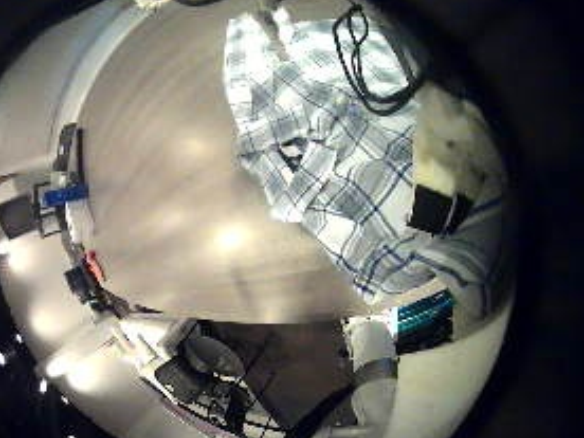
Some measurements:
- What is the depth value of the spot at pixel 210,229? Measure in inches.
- Around 10.0 inches.
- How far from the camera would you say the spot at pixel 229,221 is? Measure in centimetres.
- Approximately 24.6 centimetres.
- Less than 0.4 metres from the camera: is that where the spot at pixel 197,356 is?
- no
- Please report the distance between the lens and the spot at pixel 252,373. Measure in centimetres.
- It's roughly 136.1 centimetres from the lens.
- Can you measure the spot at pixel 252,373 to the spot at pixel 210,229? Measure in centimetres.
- They're about 220.3 centimetres apart.
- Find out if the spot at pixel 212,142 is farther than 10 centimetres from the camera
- yes
